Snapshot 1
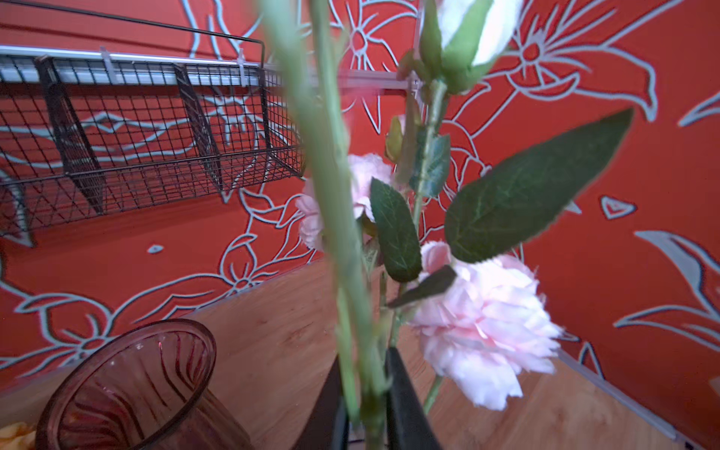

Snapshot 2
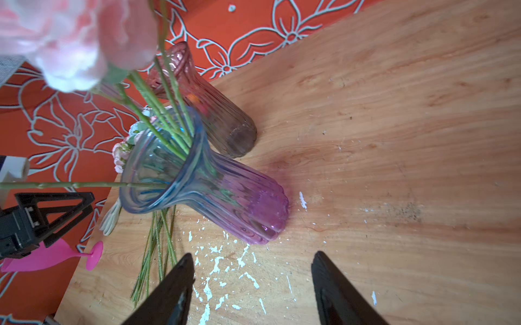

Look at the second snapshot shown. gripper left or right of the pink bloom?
right

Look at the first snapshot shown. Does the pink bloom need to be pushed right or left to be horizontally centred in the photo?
left

